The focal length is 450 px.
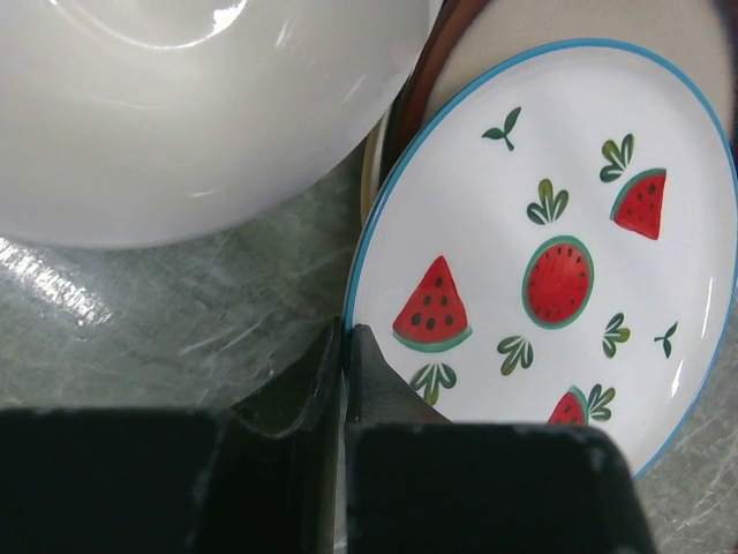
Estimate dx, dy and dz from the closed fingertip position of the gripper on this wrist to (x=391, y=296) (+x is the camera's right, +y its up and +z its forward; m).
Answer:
(0.015, 0.012, 0.018)

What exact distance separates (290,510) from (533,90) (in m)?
0.166

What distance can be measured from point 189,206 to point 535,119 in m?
0.143

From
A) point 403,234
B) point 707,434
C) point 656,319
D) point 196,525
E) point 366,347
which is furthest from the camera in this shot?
point 707,434

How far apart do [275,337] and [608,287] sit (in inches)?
6.20

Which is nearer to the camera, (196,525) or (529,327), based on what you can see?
(196,525)

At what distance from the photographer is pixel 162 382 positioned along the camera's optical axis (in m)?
0.184

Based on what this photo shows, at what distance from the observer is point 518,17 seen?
0.524 ft

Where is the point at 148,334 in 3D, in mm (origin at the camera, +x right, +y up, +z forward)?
(-87, -22, 179)

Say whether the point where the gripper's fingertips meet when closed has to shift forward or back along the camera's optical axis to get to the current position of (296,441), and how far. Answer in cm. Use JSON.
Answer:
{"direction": "back", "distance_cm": 9.3}

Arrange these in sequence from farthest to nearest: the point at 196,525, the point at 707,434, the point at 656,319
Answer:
the point at 707,434, the point at 656,319, the point at 196,525

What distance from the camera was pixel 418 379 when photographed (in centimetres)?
18.2

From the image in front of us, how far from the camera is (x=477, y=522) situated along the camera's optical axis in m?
0.029

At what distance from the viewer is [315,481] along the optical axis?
0.219 feet

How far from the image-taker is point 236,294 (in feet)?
0.619

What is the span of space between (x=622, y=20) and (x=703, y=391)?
27.9 cm

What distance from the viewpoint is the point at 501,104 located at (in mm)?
165

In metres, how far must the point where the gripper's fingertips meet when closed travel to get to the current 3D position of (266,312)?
0.059

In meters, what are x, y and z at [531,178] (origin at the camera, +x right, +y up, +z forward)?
(0.066, 0.041, 0.181)

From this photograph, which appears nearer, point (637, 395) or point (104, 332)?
point (104, 332)

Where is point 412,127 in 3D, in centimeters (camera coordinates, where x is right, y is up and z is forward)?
(1.6, 5.4, 15.9)

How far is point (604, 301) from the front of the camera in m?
0.215

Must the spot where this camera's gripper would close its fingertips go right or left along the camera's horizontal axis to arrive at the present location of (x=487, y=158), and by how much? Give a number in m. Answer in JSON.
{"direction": "right", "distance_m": 0.051}

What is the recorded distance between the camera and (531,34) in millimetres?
164

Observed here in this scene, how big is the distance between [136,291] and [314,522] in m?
0.135

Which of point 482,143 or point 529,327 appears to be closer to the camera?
point 482,143

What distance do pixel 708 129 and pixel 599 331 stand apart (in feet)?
0.340
